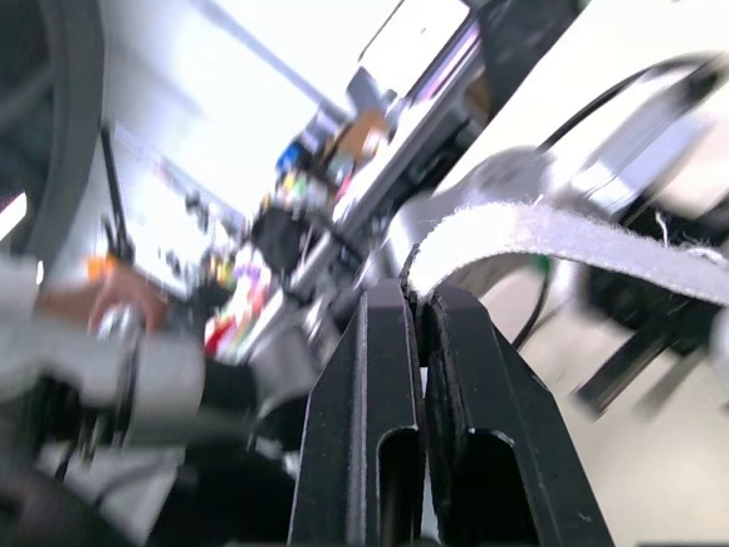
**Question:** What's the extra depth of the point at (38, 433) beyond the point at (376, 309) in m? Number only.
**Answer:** 0.19

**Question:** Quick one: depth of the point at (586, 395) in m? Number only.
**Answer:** 0.21

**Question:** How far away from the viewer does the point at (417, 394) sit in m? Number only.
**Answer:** 0.06

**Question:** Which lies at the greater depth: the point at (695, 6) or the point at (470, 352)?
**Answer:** point at (695, 6)

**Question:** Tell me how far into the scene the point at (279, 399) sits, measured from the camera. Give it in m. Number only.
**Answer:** 0.32

